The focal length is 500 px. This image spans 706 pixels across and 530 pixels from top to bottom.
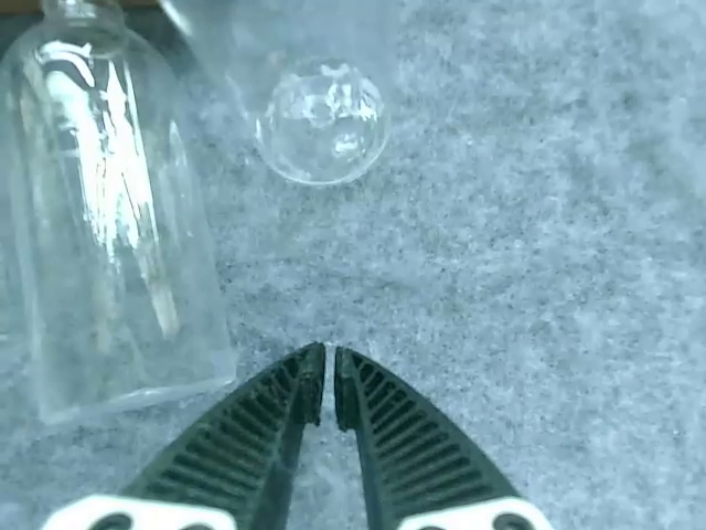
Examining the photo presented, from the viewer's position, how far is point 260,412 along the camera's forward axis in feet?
0.332

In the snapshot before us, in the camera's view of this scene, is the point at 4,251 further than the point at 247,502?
Yes

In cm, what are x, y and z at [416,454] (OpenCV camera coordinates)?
(0.9, 3.4, 9.1)

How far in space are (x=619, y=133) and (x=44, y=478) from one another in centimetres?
18.5

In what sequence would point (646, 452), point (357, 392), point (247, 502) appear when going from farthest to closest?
1. point (646, 452)
2. point (357, 392)
3. point (247, 502)

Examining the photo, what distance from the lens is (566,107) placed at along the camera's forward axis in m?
0.145

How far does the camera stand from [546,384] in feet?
0.439

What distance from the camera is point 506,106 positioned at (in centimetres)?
14.5

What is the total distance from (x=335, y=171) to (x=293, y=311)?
4.2 centimetres

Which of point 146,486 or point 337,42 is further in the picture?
point 337,42

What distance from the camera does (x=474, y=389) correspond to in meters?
0.134

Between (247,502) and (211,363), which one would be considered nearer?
(247,502)

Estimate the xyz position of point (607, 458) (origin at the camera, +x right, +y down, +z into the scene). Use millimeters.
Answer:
(63, 51, 131)

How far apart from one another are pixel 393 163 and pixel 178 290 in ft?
0.229

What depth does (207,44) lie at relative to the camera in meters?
0.149

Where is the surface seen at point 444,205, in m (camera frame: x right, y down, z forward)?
(0.022, -0.017, 0.141)

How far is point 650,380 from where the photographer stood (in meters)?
0.133

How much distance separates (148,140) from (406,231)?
0.252ft

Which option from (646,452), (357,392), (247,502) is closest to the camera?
(247,502)

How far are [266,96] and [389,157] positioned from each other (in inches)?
1.60

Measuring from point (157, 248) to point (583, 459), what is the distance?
12.7 cm

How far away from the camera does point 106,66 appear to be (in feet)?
0.450

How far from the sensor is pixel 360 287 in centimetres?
13.8
